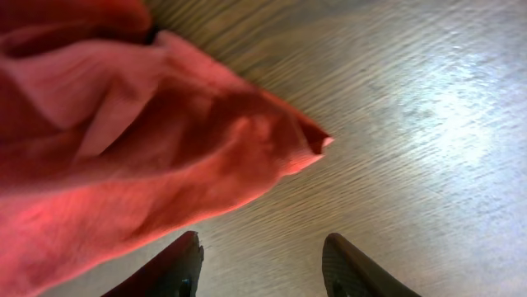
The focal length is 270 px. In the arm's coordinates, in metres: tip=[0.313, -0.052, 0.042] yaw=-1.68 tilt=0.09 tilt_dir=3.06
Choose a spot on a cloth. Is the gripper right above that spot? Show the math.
Cloth: at (146, 141)
Where the gripper would land: (261, 194)
Offset right in the picture ≈ -0.045 m
Offset up in the picture ≈ 0.027 m
Picture right, in the arm's axes = (cos(yaw), sin(yaw)) = (cos(-1.68), sin(-1.68)) = (-0.109, -0.994)
Picture up, in the arm's axes = (-sin(yaw), cos(yaw)) = (0.994, -0.109)
Move = offset right · picture right + offset up · picture up = -0.045 · (-0.109, -0.994) + 0.027 · (0.994, -0.109) = (0.032, 0.042) m
Target = tip + move = (0.313, -0.052) + (0.032, 0.042) = (0.345, -0.010) m
Length of the move = √(0.032² + 0.042²) = 0.053 m
Lined up (within 0.02 m)? 0.053 ≥ 0.02, so no
